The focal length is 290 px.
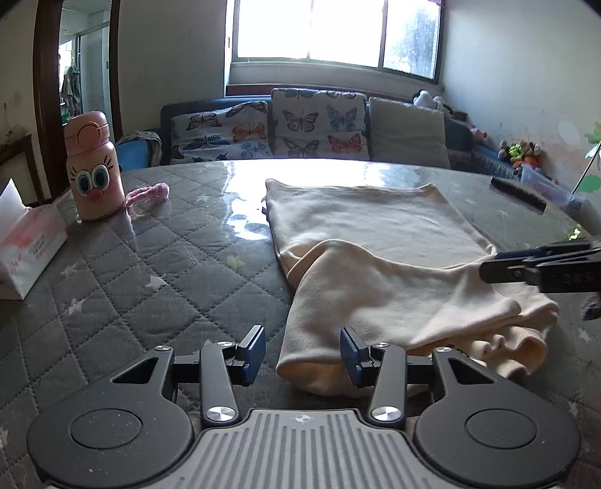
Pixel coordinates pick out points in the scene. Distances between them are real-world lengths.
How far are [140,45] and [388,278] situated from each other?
2.16m

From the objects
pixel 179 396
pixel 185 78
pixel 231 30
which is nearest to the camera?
pixel 179 396

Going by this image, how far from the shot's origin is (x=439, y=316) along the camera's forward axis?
0.20 metres

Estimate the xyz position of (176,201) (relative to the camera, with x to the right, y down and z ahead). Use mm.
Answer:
(-178, -64, 381)

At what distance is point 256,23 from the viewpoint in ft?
6.60

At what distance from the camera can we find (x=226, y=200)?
1.265 ft

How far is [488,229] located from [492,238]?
28 mm

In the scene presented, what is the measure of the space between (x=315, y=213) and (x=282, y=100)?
1526 mm

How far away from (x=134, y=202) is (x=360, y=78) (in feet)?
8.39

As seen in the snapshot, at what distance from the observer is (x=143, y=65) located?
4.768ft

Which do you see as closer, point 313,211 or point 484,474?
point 484,474

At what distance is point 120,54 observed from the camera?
4.436ft

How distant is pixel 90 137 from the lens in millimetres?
277

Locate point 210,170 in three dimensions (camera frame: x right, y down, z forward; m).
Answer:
(-0.167, -0.138, 0.497)

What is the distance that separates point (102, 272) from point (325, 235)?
0.25 m

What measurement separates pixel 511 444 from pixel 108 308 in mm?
273

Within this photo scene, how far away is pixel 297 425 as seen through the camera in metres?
0.05

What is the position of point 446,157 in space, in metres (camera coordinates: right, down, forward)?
(1.038, -0.642, 1.784)

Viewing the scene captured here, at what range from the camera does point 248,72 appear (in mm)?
2119

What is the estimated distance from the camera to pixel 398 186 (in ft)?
1.57

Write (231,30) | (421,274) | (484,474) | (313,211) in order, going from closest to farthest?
(484,474) < (421,274) < (313,211) < (231,30)

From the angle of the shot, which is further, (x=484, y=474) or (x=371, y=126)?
(x=371, y=126)
